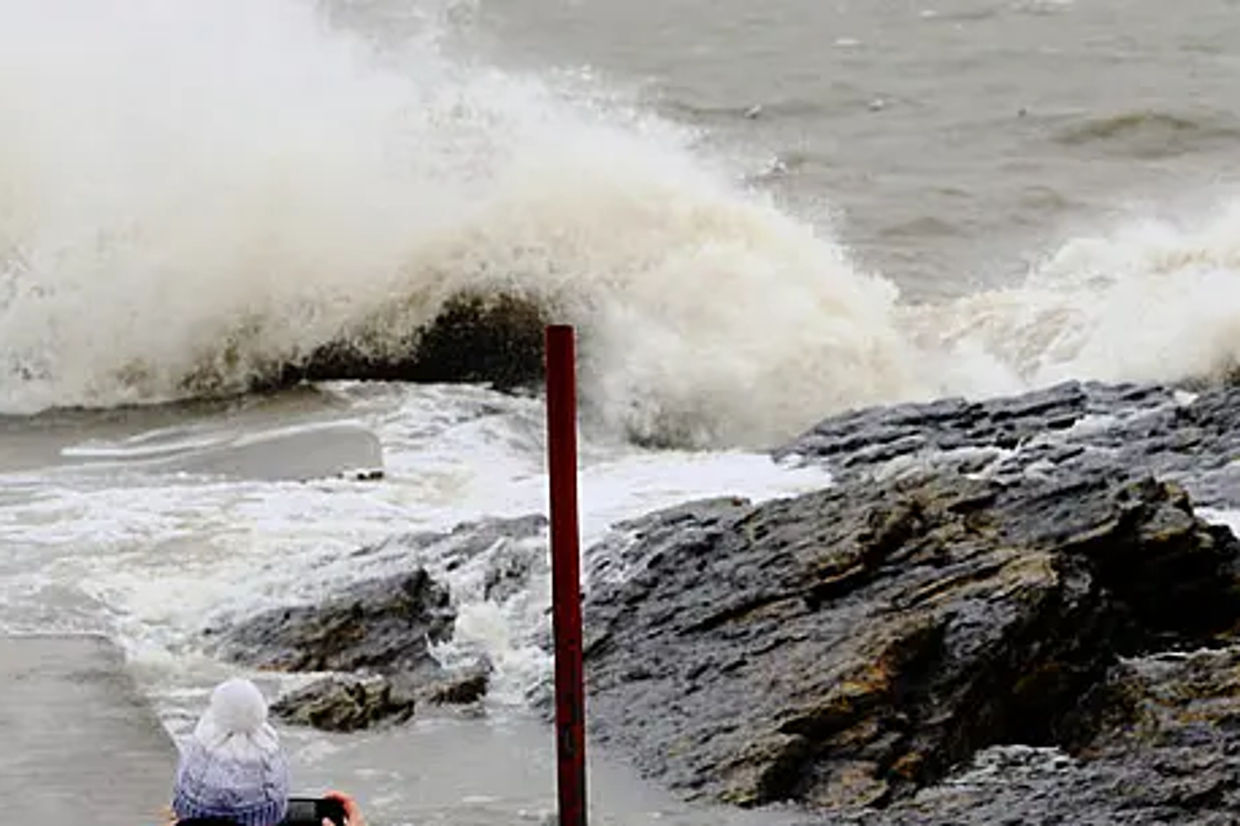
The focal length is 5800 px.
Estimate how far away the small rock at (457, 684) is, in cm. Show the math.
Opposite edges: (423, 698), (489, 679)
Actual size ≈ 26.3 cm
Size in pixels = sqrt((489 - 423)^2 + (698 - 679)^2) = 69 px
Depth = focal length * actual size / size in pixels = 5800 * 26.3 / 69 = 2210.7 cm
